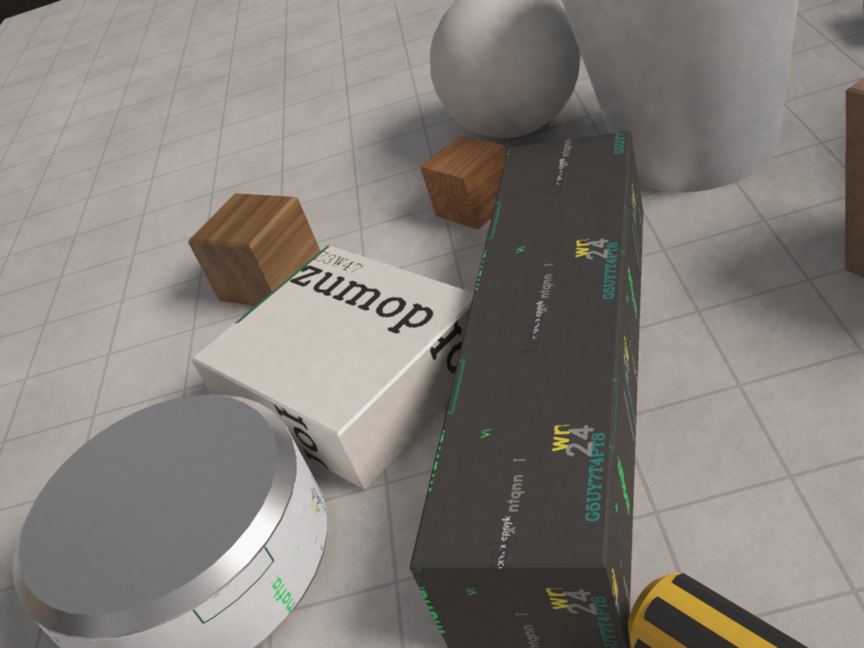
Need to know how much deeper the box at [345, 358] is than the can at [174, 531]. (in centimeters) Just the number.
5.0

Ranking pixel [73, 576] and the cube at [465, 180] by distance from the camera, which comes out farther?
cube at [465, 180]

I want to know how far pixel [814, 253] is from the camera. (in centimeters) Just the number.
31.7

camera to pixel [623, 575] distance pls
(in centimeters) Just the number.
23.0

